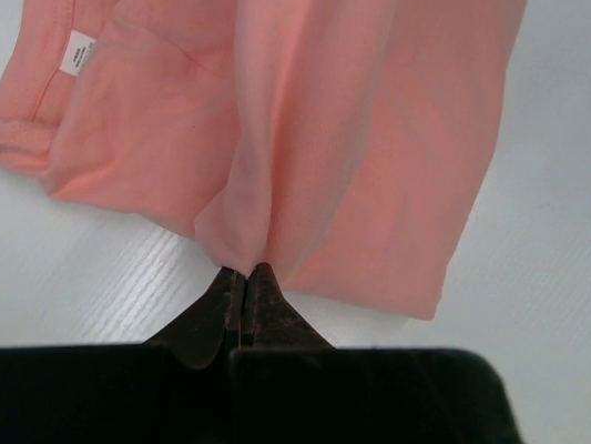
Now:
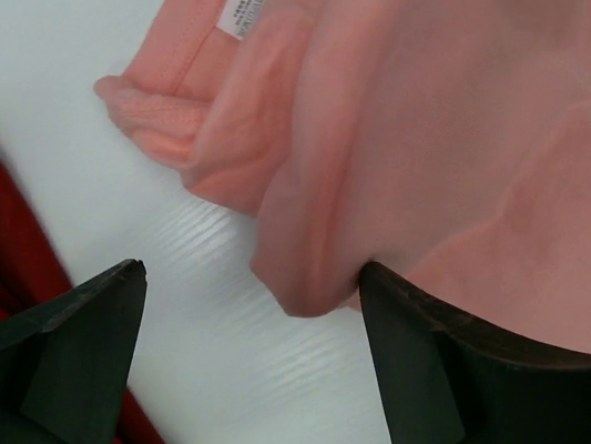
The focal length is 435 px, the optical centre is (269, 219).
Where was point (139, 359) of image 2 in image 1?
hidden
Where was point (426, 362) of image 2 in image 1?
on the gripper
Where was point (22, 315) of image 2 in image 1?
on the gripper
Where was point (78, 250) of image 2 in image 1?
out of view
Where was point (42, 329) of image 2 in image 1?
on the gripper
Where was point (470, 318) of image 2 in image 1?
on the gripper
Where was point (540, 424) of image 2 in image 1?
on the gripper
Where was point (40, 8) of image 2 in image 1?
out of view
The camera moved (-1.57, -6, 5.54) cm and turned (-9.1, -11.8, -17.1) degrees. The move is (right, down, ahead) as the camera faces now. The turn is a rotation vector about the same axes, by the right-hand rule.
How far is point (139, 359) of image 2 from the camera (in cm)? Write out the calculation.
In image 1: hidden, so can't triangulate
Depth by eye ~ 23.2 cm
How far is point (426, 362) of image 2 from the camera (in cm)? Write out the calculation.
In image 1: it moves with the camera, so can't triangulate
Depth by eye ~ 9.2 cm
